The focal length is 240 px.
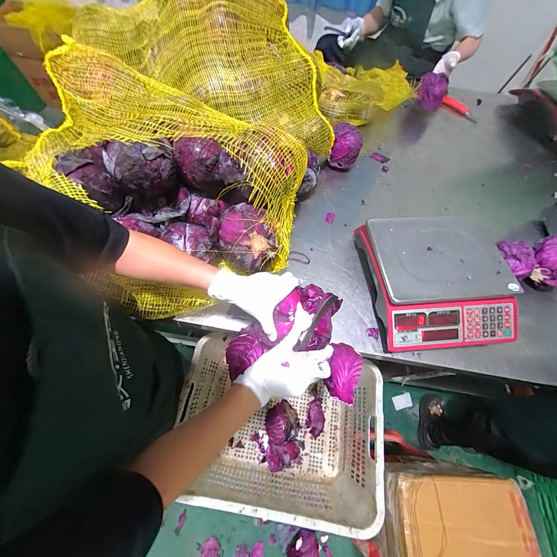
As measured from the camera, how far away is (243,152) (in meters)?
0.430

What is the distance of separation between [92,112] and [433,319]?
2.800 feet

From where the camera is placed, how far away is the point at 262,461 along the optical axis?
0.821m

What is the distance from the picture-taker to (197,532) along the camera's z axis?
3.044ft

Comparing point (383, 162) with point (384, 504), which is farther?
point (383, 162)

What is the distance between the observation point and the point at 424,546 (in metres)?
0.500

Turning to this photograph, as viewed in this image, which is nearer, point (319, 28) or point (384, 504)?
point (384, 504)

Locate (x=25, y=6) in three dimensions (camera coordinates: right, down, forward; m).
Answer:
(-1.605, -1.725, 1.497)

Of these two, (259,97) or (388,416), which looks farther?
(388,416)

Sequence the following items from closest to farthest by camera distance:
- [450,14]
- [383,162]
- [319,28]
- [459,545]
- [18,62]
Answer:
[459,545]
[383,162]
[450,14]
[319,28]
[18,62]

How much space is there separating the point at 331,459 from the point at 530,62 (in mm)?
2576

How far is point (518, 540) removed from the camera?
1.670 feet

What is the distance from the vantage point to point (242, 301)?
39.5cm

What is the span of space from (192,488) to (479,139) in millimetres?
1541

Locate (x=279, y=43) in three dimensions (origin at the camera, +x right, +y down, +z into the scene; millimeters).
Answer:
(3, -627, 629)

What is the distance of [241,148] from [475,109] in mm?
1257

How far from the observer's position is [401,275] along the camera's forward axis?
0.506m

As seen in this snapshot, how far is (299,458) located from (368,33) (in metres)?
1.998

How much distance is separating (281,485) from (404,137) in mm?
1305

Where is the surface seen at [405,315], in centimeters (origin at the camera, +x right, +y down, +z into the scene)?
(27.2, 7.8, 50.4)

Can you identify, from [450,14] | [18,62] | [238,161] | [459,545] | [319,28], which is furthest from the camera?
[18,62]

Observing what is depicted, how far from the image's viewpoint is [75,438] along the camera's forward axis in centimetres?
22.7

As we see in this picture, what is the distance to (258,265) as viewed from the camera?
524 mm
